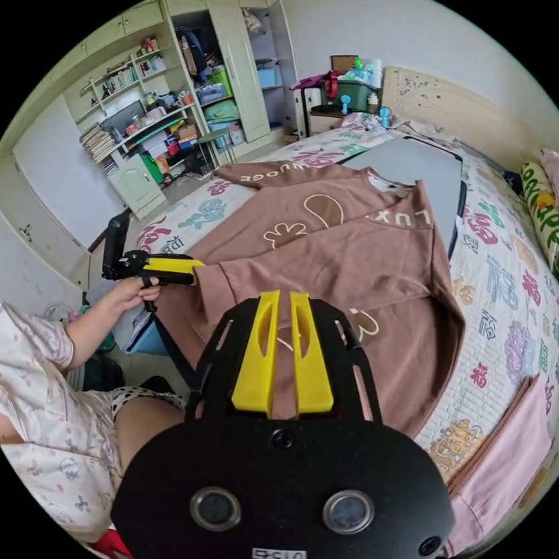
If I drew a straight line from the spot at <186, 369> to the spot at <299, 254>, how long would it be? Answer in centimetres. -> 34.1
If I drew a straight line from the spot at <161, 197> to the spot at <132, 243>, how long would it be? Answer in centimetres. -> 68.3
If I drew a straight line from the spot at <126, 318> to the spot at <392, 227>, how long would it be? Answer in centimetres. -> 94.4
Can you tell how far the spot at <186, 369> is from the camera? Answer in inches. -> 12.9
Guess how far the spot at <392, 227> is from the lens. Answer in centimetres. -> 39.8
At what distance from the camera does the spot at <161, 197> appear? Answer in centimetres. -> 195.7
